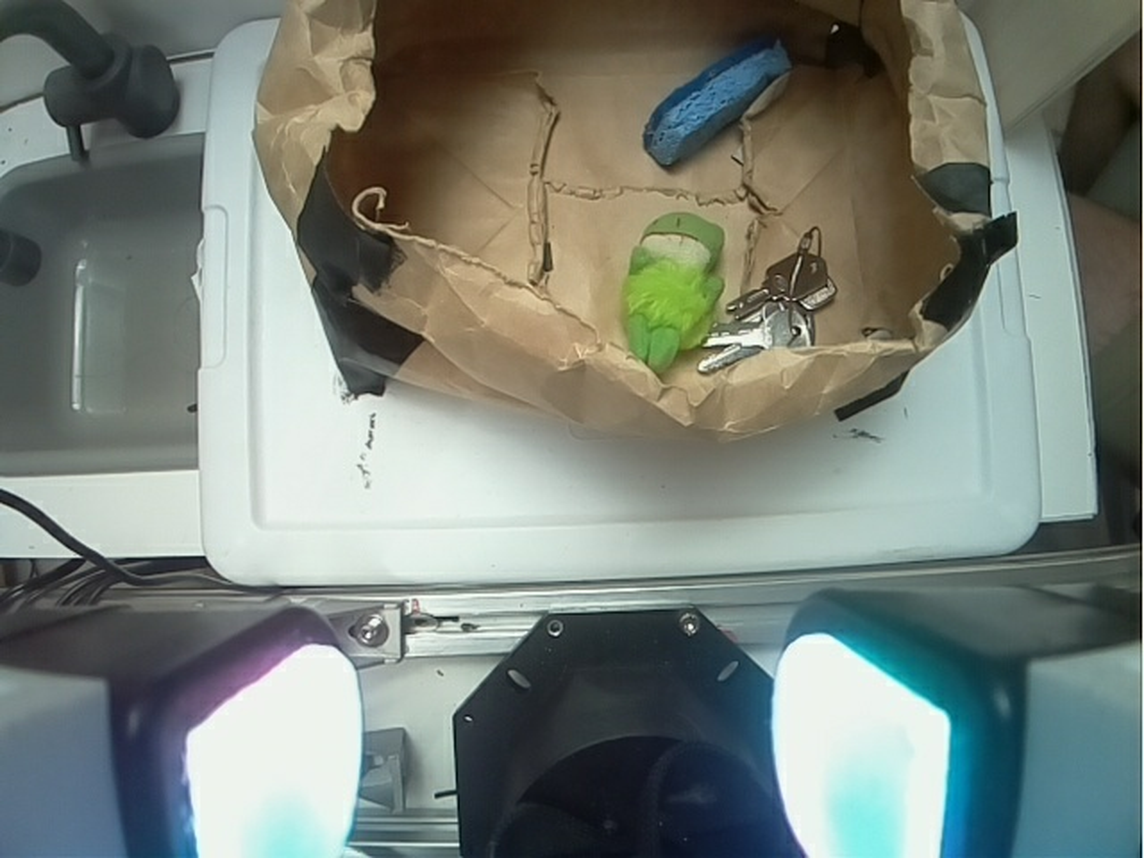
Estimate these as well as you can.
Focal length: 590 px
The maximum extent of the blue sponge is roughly 0.078 m.
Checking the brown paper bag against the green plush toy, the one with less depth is the brown paper bag.
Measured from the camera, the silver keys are 0.281 m away.
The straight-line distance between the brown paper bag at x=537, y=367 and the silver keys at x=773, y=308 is 0.164 m.
